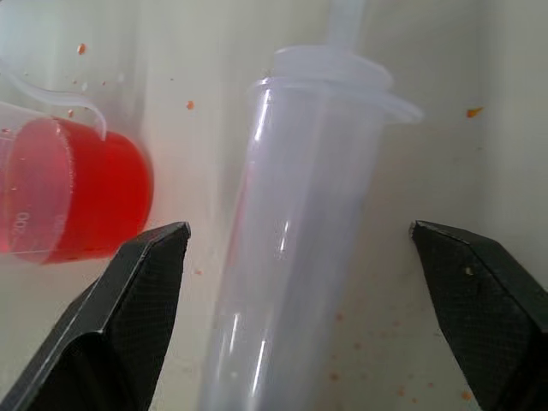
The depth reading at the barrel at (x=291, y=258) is 8.8 centimetres.
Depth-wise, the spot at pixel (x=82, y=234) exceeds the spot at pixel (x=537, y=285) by 8.2 centimetres.
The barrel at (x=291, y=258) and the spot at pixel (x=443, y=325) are 4.1 centimetres apart.
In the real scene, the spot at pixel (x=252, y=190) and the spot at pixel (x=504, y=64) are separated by 7.7 centimetres, point to point.
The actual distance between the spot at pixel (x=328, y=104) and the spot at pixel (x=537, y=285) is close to 5.8 centimetres.
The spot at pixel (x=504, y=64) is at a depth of 9.1 centimetres.
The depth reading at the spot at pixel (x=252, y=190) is 9.4 centimetres.
